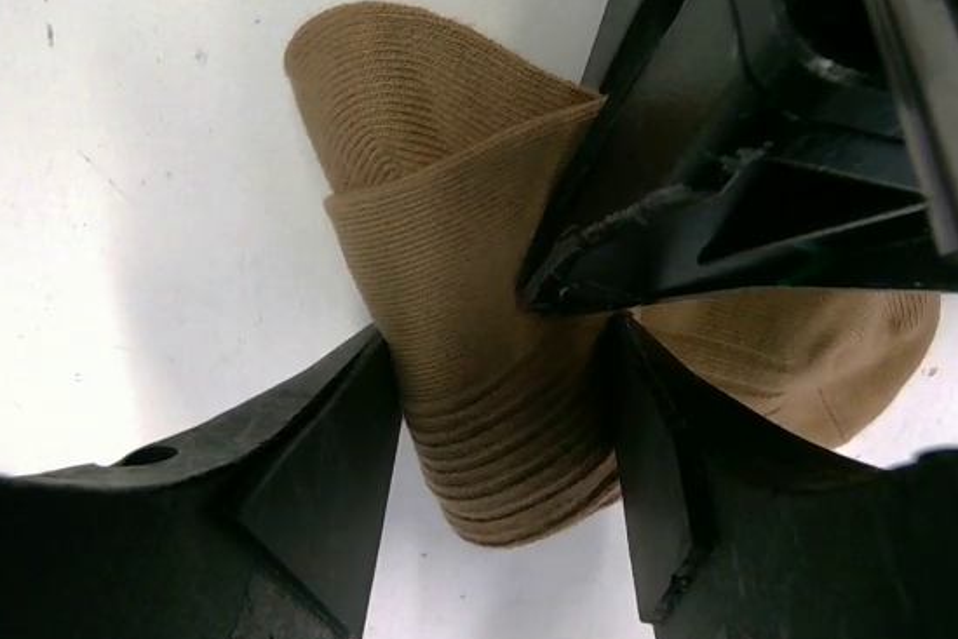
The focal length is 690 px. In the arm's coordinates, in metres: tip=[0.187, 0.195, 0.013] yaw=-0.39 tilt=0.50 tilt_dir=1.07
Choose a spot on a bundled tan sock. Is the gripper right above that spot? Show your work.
Bundled tan sock: at (443, 138)
Going straight down, the gripper lands at: (505, 328)
Gap right in the image ~ -0.011 m
Gap up in the image ~ 0.044 m
Image right, in the arm's axes = (cos(yaw), sin(yaw)) = (cos(-0.39), sin(-0.39)) = (0.925, -0.380)
Image up, in the arm's axes = (-sin(yaw), cos(yaw)) = (0.380, 0.925)
Move = gap right * image right + gap up * image up = -0.011 * (0.925, -0.380) + 0.044 * (0.380, 0.925) = (0.007, 0.045) m
Target = tip + move = (0.187, 0.195) + (0.007, 0.045) = (0.194, 0.240) m
Distance to move = sqrt(0.007**2 + 0.045**2) = 0.046 m
Lined up (within 0.02 m)? 0.046 >= 0.02, so no
